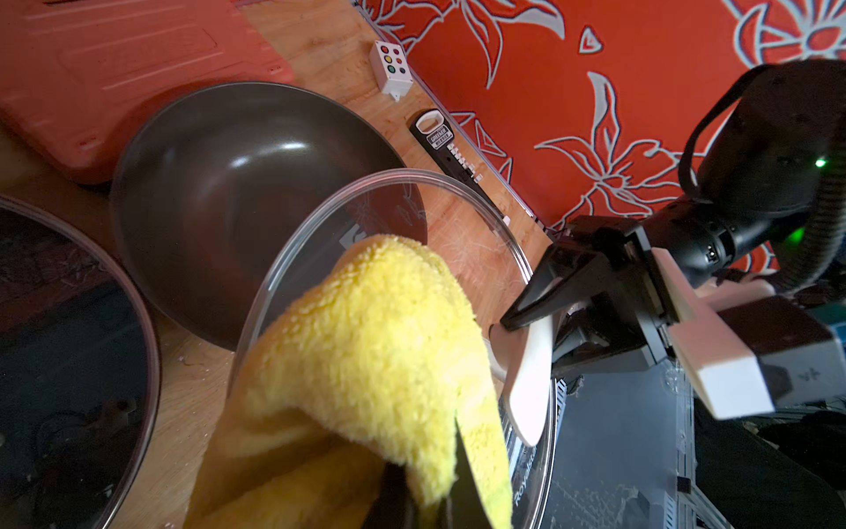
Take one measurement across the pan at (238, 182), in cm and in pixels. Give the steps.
True span ≈ 27.8 cm
Opposite edges: (141, 288), (321, 95)
Apparent span = √((321 − 141)² + (288 − 95)²) = 264 px
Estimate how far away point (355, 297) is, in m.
0.075
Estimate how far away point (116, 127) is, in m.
0.287
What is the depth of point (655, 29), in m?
0.466
